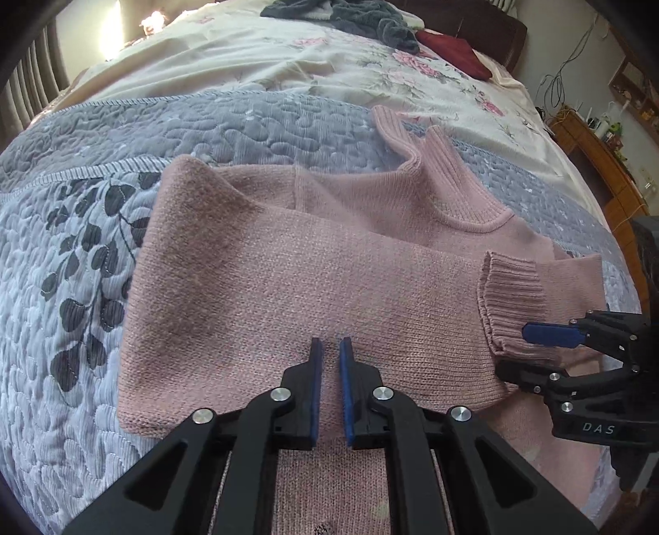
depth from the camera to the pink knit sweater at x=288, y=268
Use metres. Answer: 0.14 metres
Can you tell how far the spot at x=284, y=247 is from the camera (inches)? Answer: 6 inches
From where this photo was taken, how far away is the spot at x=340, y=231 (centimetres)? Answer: 16 centimetres
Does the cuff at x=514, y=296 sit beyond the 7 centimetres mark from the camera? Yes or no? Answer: Yes
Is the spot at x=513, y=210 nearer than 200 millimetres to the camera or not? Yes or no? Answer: No
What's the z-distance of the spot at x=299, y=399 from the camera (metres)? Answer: 0.08 metres
